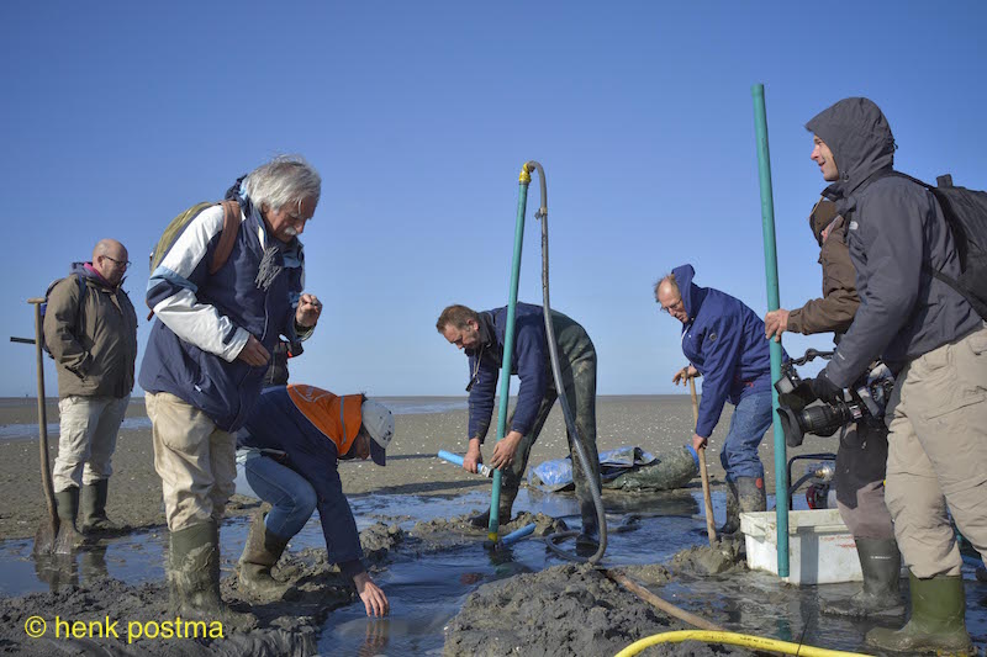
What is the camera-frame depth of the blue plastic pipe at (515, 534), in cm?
599.4
